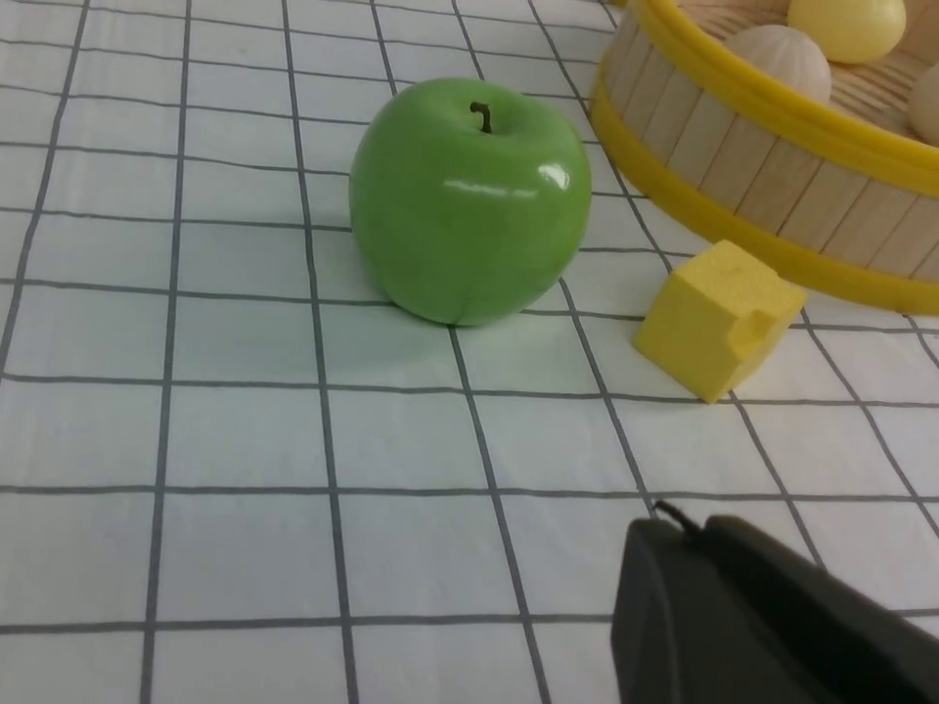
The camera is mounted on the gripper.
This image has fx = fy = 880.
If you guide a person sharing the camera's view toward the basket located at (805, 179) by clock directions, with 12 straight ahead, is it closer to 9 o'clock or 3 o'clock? 3 o'clock
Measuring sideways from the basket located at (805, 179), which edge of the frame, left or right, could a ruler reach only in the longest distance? Left
